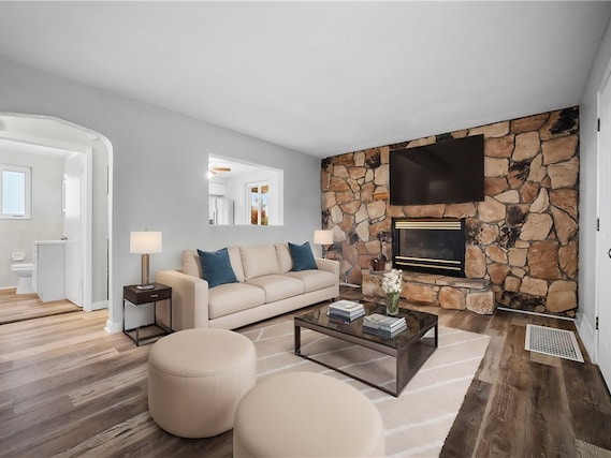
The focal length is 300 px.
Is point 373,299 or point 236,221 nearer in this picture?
point 373,299

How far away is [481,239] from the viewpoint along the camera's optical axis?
4257 mm

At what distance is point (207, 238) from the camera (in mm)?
3878

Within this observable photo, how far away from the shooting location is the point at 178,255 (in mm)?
3558

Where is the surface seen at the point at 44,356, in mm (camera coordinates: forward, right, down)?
(2420, -2210, 1081)

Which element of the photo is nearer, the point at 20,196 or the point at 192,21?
the point at 192,21

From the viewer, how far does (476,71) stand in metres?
2.71

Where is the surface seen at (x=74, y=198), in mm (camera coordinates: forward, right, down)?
(4162, -3349, -436)

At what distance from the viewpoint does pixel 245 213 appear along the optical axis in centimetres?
775

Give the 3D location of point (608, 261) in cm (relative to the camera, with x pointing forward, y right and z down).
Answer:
(222, 214, 23)

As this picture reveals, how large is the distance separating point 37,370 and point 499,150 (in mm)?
5459

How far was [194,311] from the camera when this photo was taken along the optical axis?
2.71 metres

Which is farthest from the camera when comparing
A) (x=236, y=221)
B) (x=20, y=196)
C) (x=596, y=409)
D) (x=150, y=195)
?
(x=236, y=221)

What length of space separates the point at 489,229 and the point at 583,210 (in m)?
1.00

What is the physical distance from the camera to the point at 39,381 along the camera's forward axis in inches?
80.7

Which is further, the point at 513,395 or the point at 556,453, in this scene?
the point at 513,395

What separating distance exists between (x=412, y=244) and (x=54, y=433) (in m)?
4.56

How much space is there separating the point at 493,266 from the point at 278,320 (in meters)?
3.00

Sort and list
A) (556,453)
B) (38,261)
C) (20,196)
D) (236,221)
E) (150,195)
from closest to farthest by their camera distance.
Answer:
(556,453)
(150,195)
(38,261)
(20,196)
(236,221)

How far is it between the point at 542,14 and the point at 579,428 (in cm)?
251

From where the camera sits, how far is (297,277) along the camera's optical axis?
3935 mm

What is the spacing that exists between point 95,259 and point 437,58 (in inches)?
176

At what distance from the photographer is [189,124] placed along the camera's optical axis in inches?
143
